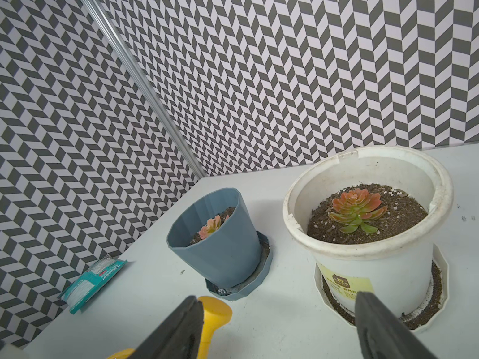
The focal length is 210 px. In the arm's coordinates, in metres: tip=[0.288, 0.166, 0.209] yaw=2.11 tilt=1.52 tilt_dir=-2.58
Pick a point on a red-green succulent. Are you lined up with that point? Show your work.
Red-green succulent: at (356, 207)
Where the gripper would land, going straight down: below the picture
Offset right in the picture ≈ 0.078 m
Offset up in the picture ≈ 0.140 m
Picture right, in the arm's axes = (cos(yaw), sin(yaw)) = (cos(2.11), sin(2.11)) = (-0.513, 0.858)
Picture up, in the arm's axes = (-sin(yaw), cos(yaw)) = (-0.858, -0.513)
Move = offset right · picture right + offset up · picture up = 0.078 · (-0.513, 0.858) + 0.140 · (-0.858, -0.513) = (-0.160, -0.005) m
New position = tip + move = (0.288, 0.166) + (-0.160, -0.005) = (0.128, 0.161) m
Distance to move = √((-0.160)² + (-0.005)²) = 0.160 m
Lined up (within 0.02 m)? 0.160 ≥ 0.02, so no
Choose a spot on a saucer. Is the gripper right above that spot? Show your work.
Saucer: at (436, 296)
Where the gripper would land, going straight down: below the picture
Offset right in the picture ≈ 0.131 m
Offset up in the picture ≈ 0.088 m
Picture right, in the arm's axes = (cos(yaw), sin(yaw)) = (cos(2.11), sin(2.11)) = (-0.513, 0.858)
Picture up, in the arm's axes = (-sin(yaw), cos(yaw)) = (-0.858, -0.513)
Move = offset right · picture right + offset up · picture up = 0.131 · (-0.513, 0.858) + 0.088 · (-0.858, -0.513) = (-0.143, 0.067) m
New position = tip + move = (0.288, 0.166) + (-0.143, 0.067) = (0.145, 0.233) m
Distance to move = √((-0.143)² + 0.067²) = 0.158 m
Lined up (within 0.02 m)? 0.158 ≥ 0.02, so no
